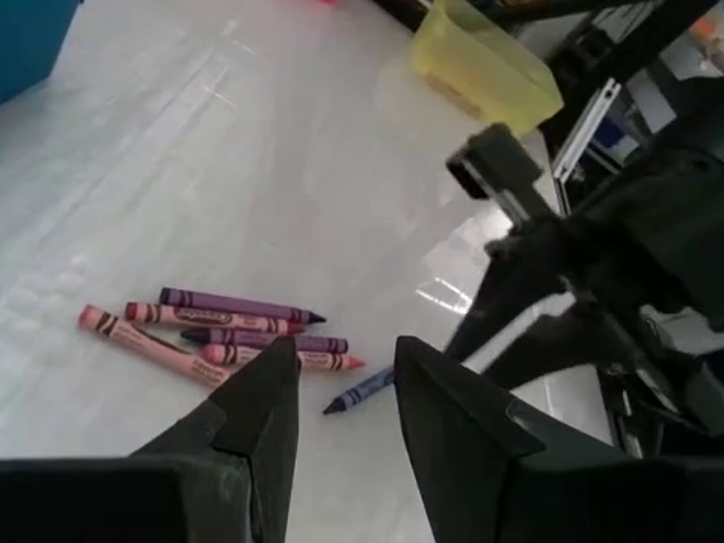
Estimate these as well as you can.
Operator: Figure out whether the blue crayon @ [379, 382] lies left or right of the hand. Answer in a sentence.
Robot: Compared with the jaws, the blue crayon @ [379, 382] is off to the right.
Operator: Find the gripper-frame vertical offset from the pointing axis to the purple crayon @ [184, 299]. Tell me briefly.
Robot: The gripper should go 1.3 inches down.
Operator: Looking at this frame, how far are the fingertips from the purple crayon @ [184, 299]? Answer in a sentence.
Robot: Distance from the claw tips to the purple crayon @ [184, 299] is estimated at 5.3 inches.
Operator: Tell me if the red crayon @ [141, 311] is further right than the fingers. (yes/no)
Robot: No
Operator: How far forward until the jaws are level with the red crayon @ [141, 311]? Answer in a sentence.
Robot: Along the gripper's pointing direction, the red crayon @ [141, 311] lies ahead of the fingertips by 4.0 inches.
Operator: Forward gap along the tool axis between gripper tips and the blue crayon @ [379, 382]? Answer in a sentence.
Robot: Measured along the approach axis, the fingertips are short of the blue crayon @ [379, 382] by 5.4 inches.
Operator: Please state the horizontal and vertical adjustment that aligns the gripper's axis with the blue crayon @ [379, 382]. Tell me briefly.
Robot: The gripper should go 1.3 inches right and 3.5 inches down.
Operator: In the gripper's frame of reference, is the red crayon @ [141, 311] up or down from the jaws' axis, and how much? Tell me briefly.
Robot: The gripper should go 1.3 inches down.
